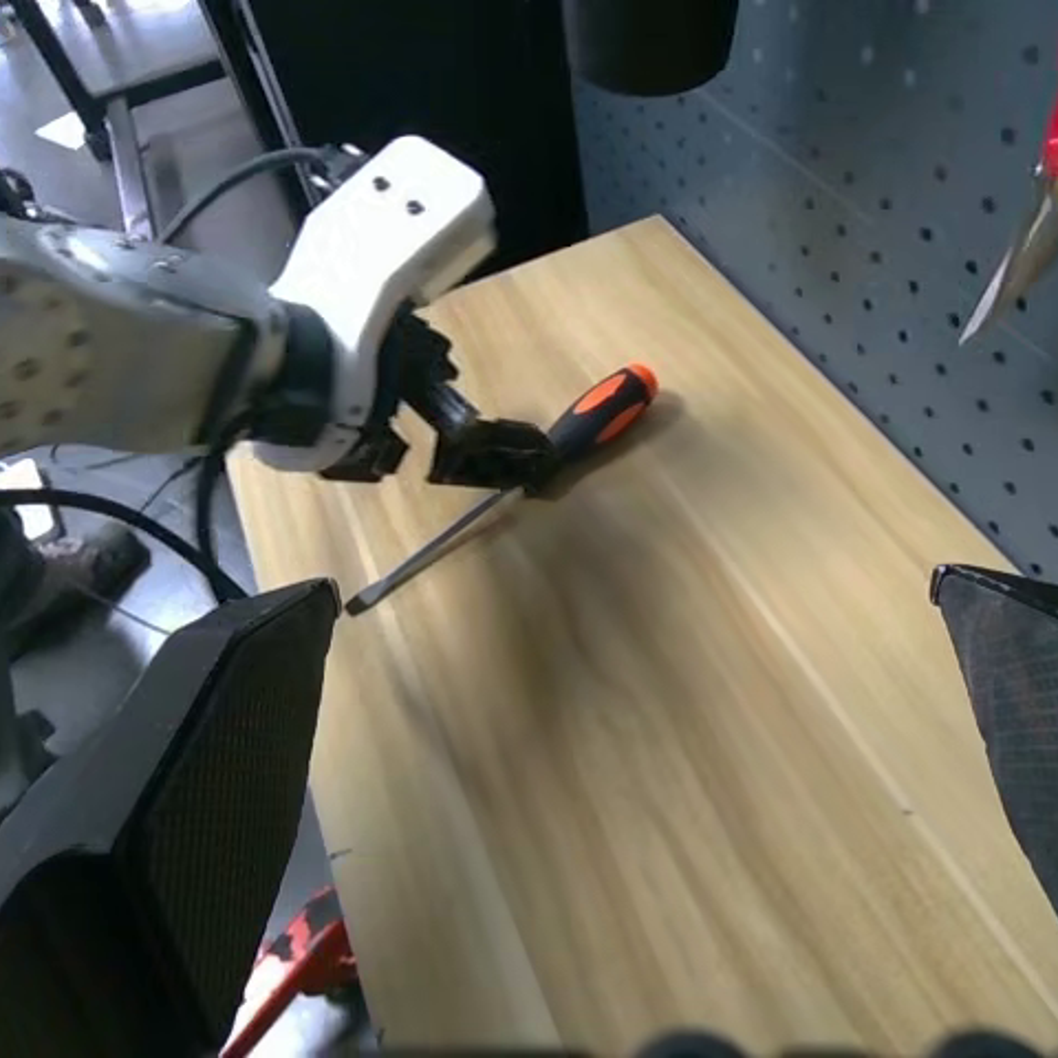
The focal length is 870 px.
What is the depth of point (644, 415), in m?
0.43
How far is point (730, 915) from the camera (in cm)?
28.5
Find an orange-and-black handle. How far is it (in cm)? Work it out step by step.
Pixel: (618, 402)
Endpoints: (553, 446), (656, 377)
Size in pixels = √((656 − 553)² + (446 − 377)²) = 124 px
Actual size ≈ 6.2 cm
Distance = focal length × actual size ÷ size in pixels = 870 × 6.2 ÷ 124 = 43.5 cm
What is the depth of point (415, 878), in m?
0.31
